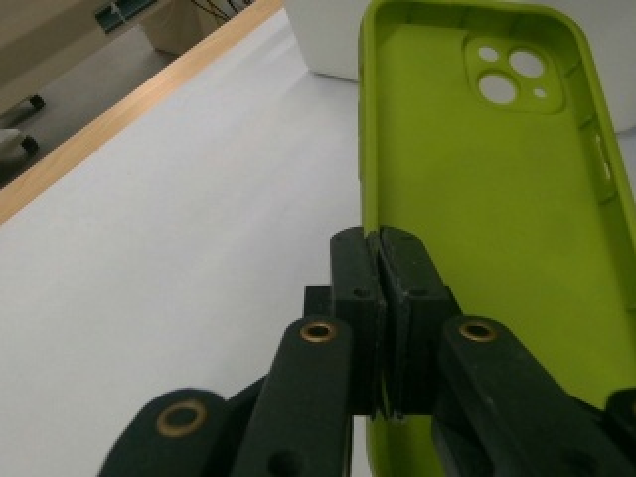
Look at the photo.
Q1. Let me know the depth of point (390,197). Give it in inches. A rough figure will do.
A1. around 4 inches

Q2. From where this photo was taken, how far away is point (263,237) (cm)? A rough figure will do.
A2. around 29 centimeters

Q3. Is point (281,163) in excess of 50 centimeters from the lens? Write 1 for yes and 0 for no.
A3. 0

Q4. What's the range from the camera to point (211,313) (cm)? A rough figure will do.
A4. around 26 centimeters

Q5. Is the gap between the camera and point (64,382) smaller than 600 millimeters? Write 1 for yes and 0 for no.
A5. 1

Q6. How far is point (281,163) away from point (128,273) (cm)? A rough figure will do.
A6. around 13 centimeters

